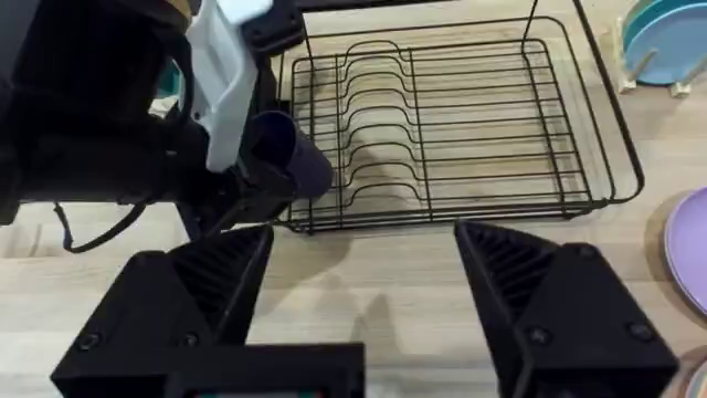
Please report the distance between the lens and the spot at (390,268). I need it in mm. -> 481
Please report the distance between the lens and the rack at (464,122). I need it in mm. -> 551
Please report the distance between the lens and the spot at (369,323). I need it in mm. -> 459
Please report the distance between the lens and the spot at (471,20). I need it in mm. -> 621
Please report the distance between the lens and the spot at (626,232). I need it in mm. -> 477
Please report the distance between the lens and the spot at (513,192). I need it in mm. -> 504
